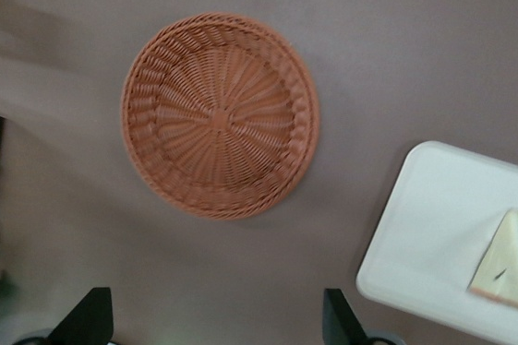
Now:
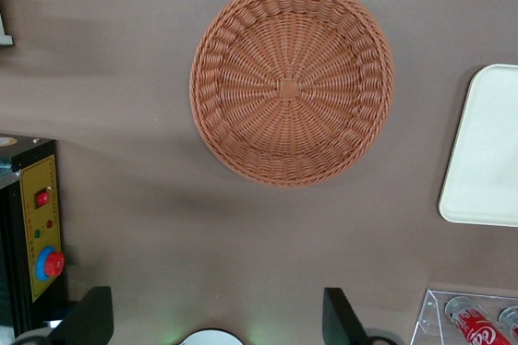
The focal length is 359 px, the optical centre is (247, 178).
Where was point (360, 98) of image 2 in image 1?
[289, 144]
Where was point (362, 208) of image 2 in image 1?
[279, 257]
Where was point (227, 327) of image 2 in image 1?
[127, 344]
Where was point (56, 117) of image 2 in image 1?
[9, 97]
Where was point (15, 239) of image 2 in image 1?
out of view
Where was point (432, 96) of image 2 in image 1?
[367, 160]
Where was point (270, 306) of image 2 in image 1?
[171, 335]
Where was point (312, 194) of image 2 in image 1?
[231, 230]
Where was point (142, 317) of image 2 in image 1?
[48, 311]
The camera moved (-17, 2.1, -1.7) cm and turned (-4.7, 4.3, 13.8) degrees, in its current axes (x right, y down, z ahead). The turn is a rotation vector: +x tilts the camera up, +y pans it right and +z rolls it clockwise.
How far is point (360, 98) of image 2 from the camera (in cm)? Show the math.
In image 1: (289, 144)
Lens distortion: small
Without the rotation = (289, 144) rotated by (4.7, -4.3, -13.8) degrees = (250, 109)
Shift in x = 250 - 360 = -110 px
Pixels from centre = 250 - 247 = 3 px
Depth = (focal length * move right - pixels from centre * move ahead) / shift = (359 * (-17) - 3 * (-1.7)) / (-110) = (-6103 - (-5.1)) / (-110) = -6097.9 / (-110) = 55.4 cm
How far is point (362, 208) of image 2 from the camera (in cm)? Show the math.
In image 1: (279, 257)
Lens distortion: small
Without the rotation = (279, 257) rotated by (4.7, -4.3, -13.8) degrees = (266, 220)
Shift in x = 266 - 362 = -96 px
Pixels from centre = 266 - 247 = 19 px
Depth = (focal length * move right - pixels from centre * move ahead) / shift = (359 * (-17) - 19 * (-1.7)) / (-96) = (-6103 - (-32.3)) / (-96) = -6070.7 / (-96) = 63.2 cm
